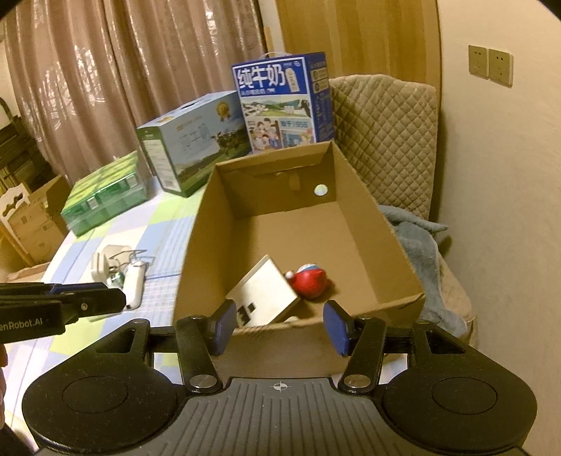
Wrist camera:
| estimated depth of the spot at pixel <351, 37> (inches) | 21 |
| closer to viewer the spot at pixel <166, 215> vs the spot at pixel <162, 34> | spot at pixel <166, 215> |
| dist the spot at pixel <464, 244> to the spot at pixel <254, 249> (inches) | 29 |
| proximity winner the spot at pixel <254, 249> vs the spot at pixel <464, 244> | spot at pixel <254, 249> |
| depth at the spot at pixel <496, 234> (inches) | 22 |
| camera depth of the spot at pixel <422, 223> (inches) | 30 |
